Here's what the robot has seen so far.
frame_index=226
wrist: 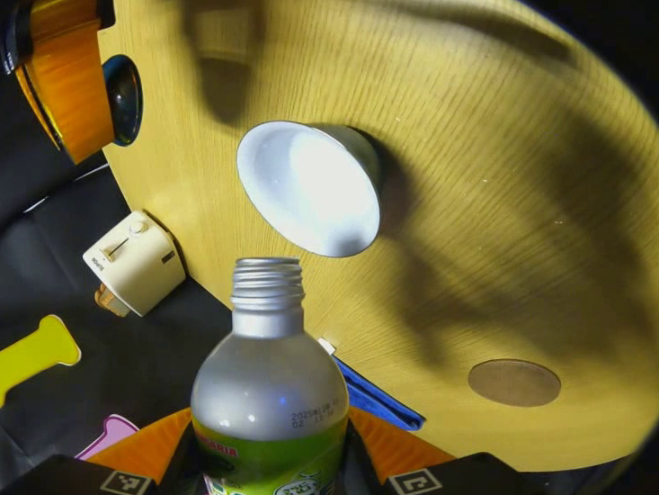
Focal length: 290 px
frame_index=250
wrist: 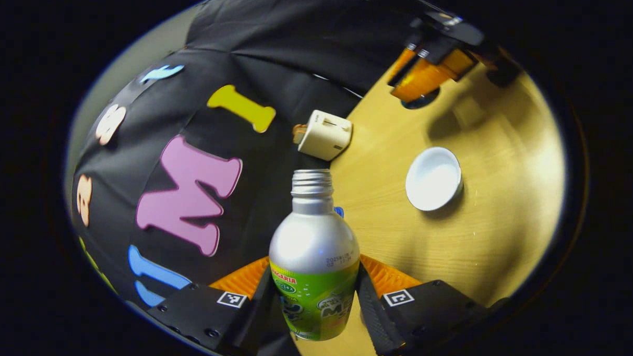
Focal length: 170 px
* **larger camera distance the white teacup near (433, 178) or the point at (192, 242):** the point at (192, 242)
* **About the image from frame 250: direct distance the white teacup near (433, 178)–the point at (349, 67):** 79.5 cm
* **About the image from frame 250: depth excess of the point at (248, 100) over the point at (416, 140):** 34.4 cm
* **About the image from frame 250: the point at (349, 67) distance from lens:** 65.0 cm
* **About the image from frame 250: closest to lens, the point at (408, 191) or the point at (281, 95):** the point at (408, 191)
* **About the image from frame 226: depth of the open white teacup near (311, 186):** 14.9 cm
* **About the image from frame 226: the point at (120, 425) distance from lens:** 30.6 cm
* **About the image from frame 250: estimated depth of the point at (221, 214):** 43.6 cm
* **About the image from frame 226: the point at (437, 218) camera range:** 15.5 cm
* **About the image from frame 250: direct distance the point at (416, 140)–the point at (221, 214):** 53.8 cm
